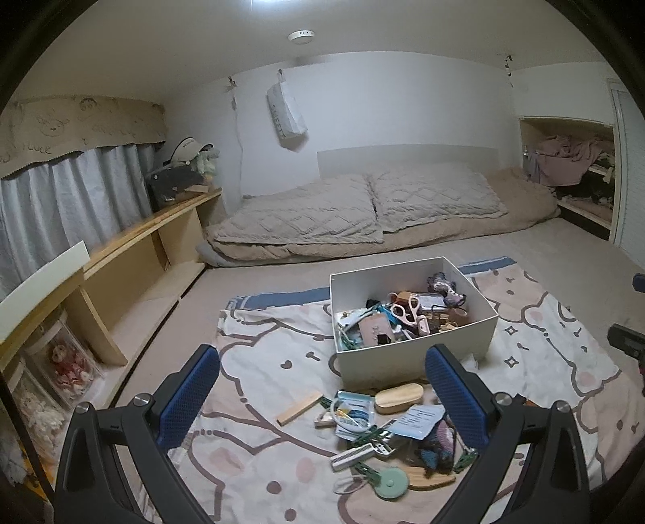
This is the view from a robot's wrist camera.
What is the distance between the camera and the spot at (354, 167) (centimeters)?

about 121.4 cm

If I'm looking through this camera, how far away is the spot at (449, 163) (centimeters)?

about 112.3 cm

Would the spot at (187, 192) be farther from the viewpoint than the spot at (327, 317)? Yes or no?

yes

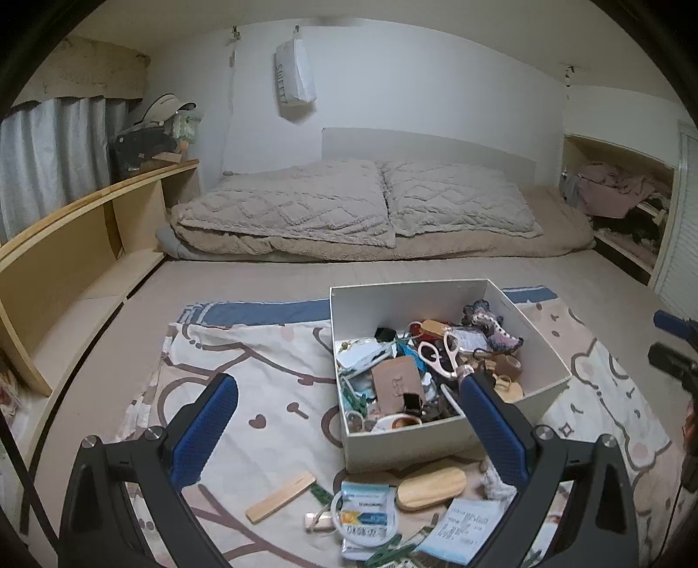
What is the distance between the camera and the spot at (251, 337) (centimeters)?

about 45.0 cm

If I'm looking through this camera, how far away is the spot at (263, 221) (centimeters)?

about 76.7 cm

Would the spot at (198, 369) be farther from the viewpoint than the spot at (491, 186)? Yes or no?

no

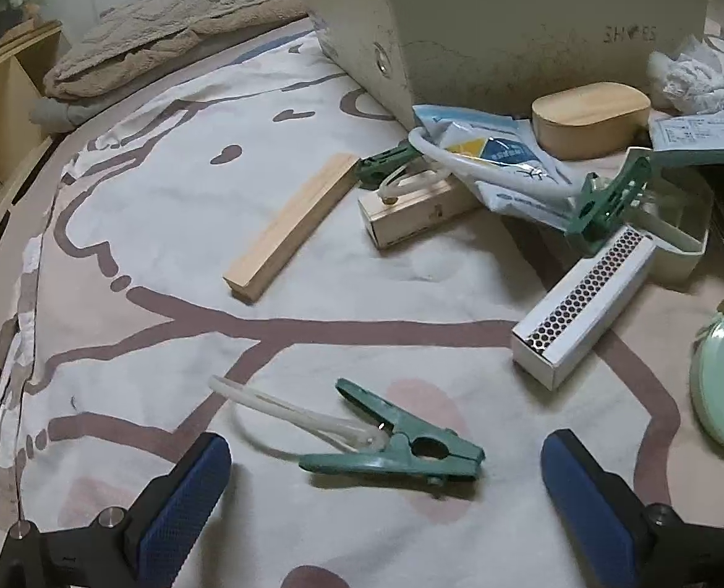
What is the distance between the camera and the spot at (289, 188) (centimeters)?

about 21.0 cm

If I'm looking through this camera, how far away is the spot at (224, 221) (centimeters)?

about 20.3 cm

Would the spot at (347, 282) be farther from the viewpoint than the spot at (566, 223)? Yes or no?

yes

